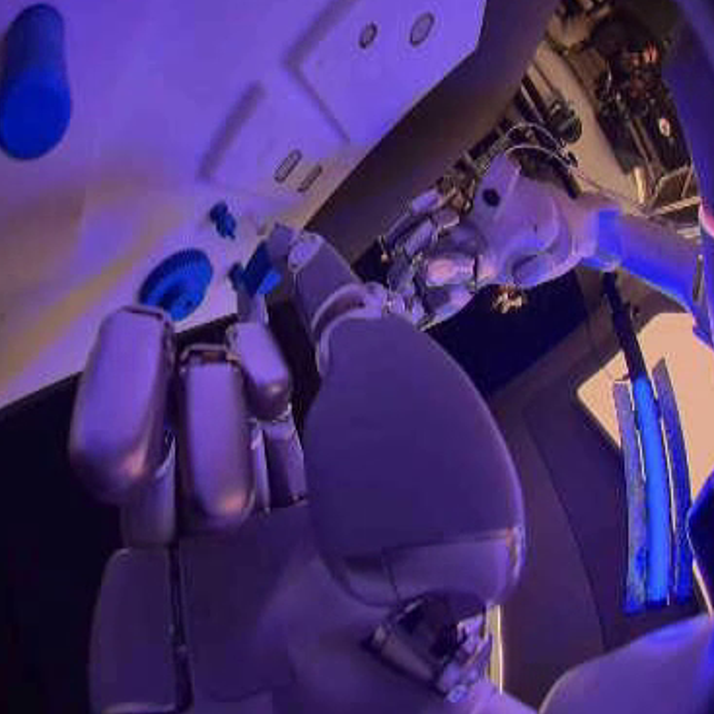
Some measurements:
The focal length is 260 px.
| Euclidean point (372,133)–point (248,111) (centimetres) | 14 |
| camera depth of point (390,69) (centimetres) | 14 |
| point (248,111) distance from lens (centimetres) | 10 |
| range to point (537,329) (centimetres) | 239 |
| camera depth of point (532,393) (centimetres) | 227 |
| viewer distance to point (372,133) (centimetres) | 21 |
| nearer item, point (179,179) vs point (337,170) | point (179,179) |
